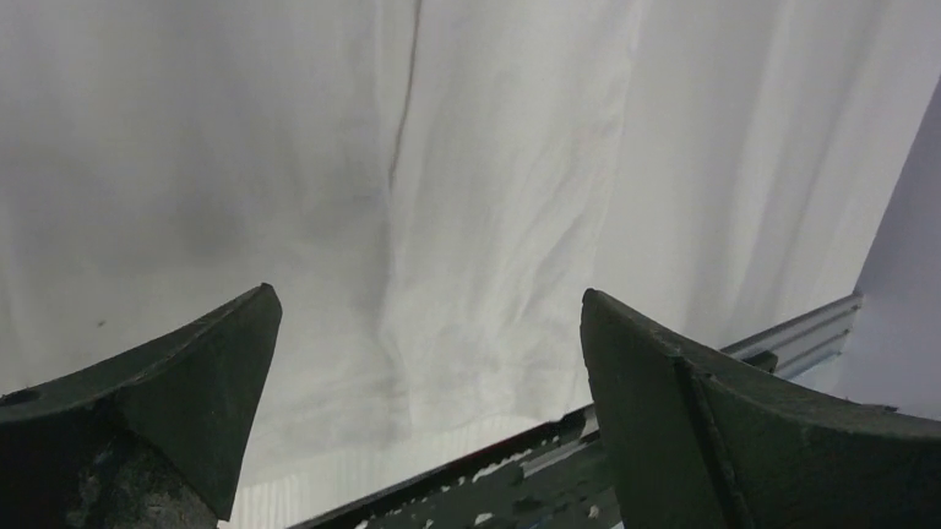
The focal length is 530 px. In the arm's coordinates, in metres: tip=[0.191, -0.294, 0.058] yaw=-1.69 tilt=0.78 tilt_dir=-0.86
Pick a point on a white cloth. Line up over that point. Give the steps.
White cloth: pixel (438, 131)
Where the gripper would land: (348, 248)
Gap right in the image ≈ 0.037 m
Gap up in the image ≈ 0.039 m
Image right, in the arm's axes = (cos(yaw), sin(yaw)) = (cos(-1.69), sin(-1.69)) = (-0.119, -0.993)
Image up, in the arm's axes = (-sin(yaw), cos(yaw)) = (0.993, -0.119)
Move = gap right · image right + gap up · image up = 0.037 · (-0.119, -0.993) + 0.039 · (0.993, -0.119) = (0.034, -0.041) m
Target = tip + move = (0.191, -0.294) + (0.034, -0.041) = (0.225, -0.335) m
Length of the move = √(0.034² + (-0.041)²) = 0.053 m
Lined up to begin with (within 0.02 m)? 0.053 ≥ 0.02, so no
